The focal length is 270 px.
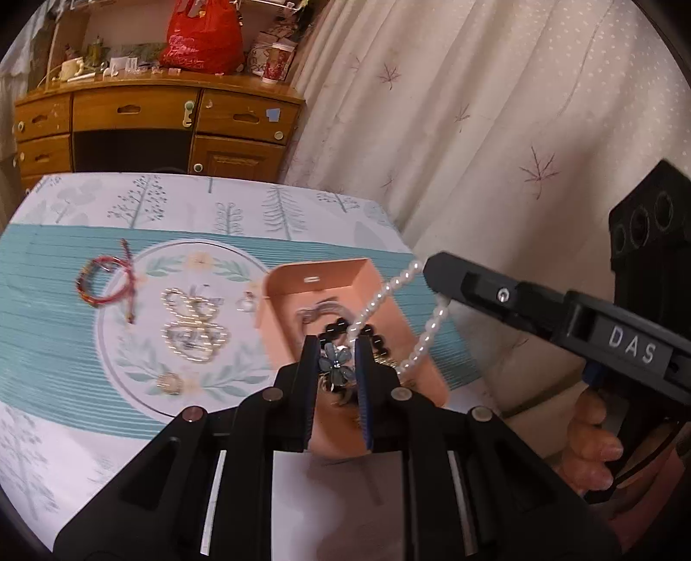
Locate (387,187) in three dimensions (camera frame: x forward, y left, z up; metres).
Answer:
(0.543, -0.105, 0.182)

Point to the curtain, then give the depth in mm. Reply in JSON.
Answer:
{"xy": [475, 130], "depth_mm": 362}

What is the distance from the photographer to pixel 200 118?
0.663 metres

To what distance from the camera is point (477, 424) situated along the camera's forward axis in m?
0.058

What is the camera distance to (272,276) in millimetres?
229

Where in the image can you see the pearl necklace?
(428,332)

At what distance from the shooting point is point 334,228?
1.310 feet

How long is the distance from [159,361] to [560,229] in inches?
17.21

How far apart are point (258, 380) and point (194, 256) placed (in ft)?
0.497

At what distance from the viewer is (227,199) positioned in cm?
34.7

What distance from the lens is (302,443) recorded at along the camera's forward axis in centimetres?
6.3

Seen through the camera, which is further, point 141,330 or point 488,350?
point 488,350

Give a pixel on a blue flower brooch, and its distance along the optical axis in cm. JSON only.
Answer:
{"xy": [338, 361], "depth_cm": 12.3}

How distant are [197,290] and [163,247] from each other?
7.2 cm

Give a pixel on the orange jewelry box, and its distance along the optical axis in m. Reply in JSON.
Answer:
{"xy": [320, 273], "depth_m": 0.273}

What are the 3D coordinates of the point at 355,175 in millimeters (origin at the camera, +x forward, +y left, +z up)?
(626, -42, 238)

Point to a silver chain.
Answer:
(194, 328)

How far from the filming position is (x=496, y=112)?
31.9 cm

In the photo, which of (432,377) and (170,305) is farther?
(432,377)

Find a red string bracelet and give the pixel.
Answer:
[104, 285]

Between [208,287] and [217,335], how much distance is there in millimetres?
55

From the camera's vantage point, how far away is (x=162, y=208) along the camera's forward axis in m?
0.282

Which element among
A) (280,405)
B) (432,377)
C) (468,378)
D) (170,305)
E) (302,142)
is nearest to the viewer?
(280,405)
